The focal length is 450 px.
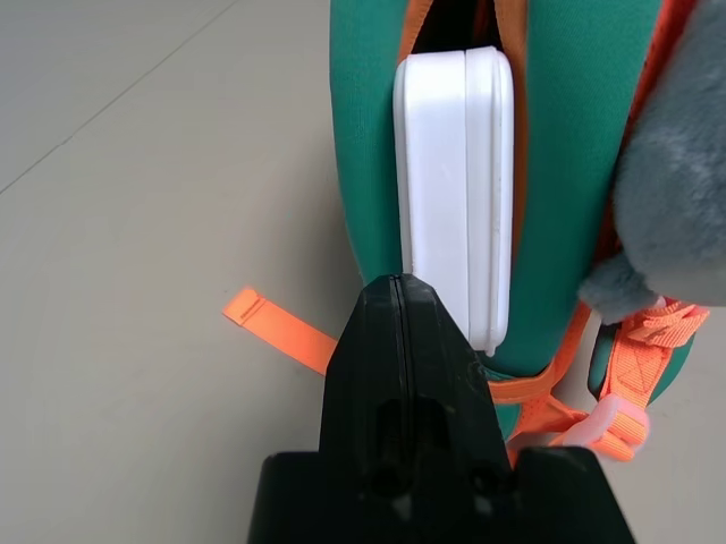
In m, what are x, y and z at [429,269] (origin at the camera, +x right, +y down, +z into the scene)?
(0.017, -0.002, 0.117)

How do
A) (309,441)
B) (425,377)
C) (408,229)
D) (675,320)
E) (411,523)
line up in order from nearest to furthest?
1. (411,523)
2. (425,377)
3. (408,229)
4. (675,320)
5. (309,441)

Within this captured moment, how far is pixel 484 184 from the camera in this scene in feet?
0.354

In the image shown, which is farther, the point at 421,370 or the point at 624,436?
the point at 624,436

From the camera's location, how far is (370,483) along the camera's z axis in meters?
0.060

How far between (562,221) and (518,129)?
2.7 centimetres

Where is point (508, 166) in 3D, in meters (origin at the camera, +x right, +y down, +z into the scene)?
(0.035, -0.027, 0.108)

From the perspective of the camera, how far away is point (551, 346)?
14.7cm

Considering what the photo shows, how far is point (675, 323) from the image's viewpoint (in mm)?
162

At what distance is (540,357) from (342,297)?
0.180 metres

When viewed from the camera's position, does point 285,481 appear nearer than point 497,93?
Yes

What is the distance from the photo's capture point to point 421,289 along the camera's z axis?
0.105m

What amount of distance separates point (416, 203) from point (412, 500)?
0.072 metres

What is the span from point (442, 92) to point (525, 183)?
0.031m

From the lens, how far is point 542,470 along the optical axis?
60mm

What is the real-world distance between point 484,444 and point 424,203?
0.061 m

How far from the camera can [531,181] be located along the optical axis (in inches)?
4.46

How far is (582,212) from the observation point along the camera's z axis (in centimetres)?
11.4

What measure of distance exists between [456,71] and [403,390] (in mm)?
75

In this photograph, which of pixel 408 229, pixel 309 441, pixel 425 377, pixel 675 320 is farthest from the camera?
pixel 309 441

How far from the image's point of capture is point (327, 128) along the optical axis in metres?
0.425

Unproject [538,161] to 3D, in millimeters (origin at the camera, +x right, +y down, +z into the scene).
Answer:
(43, -28, 111)

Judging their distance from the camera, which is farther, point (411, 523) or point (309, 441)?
point (309, 441)
